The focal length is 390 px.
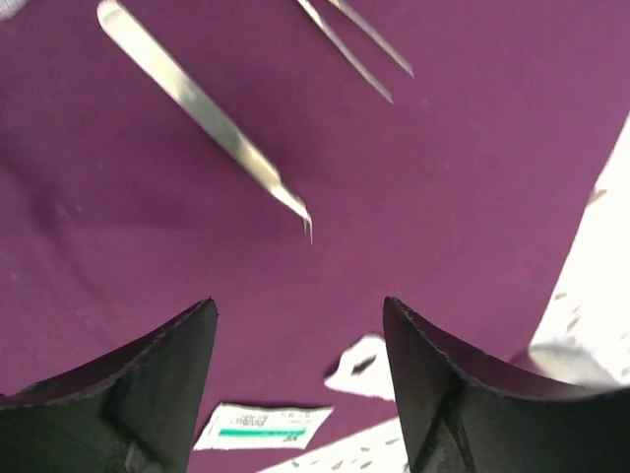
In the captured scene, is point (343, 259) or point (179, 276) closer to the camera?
point (179, 276)

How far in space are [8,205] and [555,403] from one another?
0.177m

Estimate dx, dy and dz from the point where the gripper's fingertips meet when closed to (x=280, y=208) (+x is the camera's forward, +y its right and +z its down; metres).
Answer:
(0.033, -0.011, -0.039)

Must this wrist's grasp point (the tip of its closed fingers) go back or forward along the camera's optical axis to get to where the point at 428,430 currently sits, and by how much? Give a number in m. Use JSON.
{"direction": "back", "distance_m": 0.057}

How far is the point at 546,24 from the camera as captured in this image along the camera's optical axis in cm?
16.9

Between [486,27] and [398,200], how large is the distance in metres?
0.086

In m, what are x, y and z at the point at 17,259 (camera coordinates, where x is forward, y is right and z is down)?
(0.154, -0.124, 0.008)

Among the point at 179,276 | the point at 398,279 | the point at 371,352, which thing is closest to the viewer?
the point at 179,276

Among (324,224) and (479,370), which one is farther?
(324,224)

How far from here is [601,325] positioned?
0.385 m

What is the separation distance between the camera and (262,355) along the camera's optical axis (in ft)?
0.776

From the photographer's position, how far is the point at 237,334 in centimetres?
22.0

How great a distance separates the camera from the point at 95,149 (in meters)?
0.141

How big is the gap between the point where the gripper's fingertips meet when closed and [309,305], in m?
0.078

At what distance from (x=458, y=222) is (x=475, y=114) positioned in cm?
6.4

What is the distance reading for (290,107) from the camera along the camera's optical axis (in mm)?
155

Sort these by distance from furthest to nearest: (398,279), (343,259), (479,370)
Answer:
(398,279), (343,259), (479,370)

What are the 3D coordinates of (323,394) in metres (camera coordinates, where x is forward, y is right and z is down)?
(0.283, 0.001, 0.115)

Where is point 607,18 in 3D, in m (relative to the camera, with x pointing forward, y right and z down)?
(0.178, 0.134, -0.103)

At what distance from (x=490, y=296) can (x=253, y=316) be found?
0.176 m

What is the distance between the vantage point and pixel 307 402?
0.283 m

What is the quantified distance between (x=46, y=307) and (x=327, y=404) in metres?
0.202

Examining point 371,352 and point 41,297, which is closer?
point 41,297

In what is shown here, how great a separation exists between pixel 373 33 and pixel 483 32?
5.2 centimetres

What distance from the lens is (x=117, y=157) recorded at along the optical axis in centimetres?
14.5

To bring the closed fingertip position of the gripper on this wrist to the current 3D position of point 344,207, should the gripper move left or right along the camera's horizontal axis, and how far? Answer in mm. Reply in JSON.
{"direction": "right", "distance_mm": 19}

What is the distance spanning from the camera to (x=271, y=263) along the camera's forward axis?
19.8 cm
